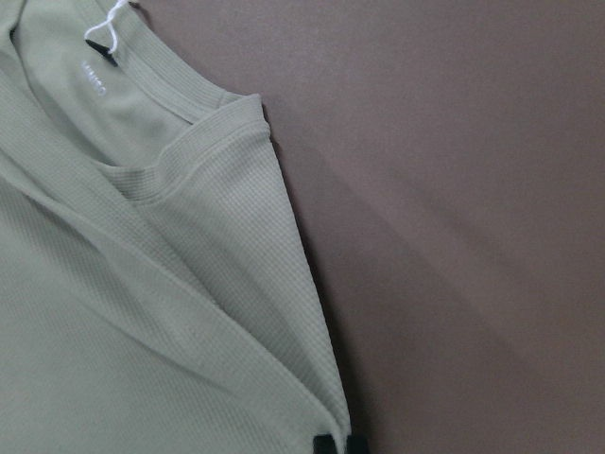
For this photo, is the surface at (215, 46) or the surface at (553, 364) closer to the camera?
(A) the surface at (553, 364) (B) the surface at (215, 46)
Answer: (A)
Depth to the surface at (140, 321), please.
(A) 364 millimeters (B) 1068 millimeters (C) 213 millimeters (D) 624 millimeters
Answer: (C)
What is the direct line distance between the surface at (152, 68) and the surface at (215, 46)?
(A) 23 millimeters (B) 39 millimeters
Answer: (B)
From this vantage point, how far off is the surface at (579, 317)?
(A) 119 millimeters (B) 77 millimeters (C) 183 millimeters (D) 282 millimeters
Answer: (C)
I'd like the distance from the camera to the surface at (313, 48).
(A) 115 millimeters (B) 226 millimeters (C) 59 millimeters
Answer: (B)
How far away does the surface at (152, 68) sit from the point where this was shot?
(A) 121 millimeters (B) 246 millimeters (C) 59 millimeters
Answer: (B)
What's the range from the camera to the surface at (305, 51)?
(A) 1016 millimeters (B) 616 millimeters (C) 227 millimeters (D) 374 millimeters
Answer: (C)
